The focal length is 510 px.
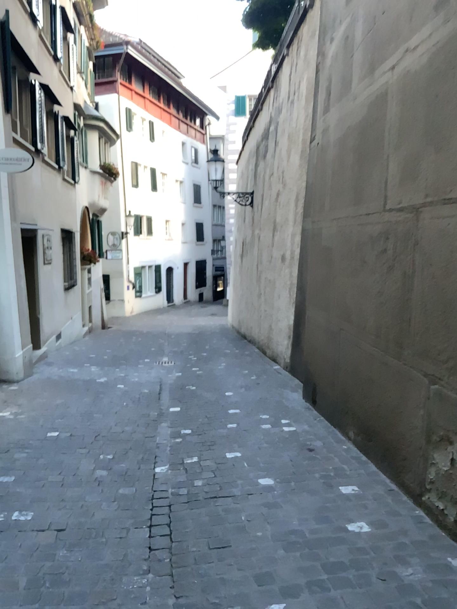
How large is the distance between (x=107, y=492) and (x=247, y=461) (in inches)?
38.4

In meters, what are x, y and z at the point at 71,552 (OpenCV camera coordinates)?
(-0.72, 1.17, 2.34)

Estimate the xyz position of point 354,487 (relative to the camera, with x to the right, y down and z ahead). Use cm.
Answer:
(75, 112, 298)

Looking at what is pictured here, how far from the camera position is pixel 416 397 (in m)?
2.78

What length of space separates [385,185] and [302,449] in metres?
1.94

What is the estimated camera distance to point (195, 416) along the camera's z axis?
4656mm

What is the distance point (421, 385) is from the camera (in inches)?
108

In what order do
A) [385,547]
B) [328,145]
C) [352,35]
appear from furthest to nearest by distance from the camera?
[328,145], [352,35], [385,547]

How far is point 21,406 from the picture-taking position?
15.4ft

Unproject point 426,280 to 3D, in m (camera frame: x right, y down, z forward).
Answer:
(1.06, -0.09, 2.72)

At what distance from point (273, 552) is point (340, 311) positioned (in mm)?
2211

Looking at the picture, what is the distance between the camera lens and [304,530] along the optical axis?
250cm

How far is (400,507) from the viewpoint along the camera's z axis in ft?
8.91

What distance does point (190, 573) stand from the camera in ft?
7.14

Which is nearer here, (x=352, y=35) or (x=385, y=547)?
(x=385, y=547)

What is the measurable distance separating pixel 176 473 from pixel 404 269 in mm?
1928

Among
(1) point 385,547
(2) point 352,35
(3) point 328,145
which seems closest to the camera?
(1) point 385,547

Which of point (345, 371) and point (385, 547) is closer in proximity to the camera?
point (385, 547)

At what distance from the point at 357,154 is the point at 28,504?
10.5 ft

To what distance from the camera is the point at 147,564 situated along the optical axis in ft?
7.42

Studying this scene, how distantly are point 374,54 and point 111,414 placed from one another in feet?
11.9

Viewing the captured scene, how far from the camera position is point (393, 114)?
10.3ft

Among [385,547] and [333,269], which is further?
[333,269]
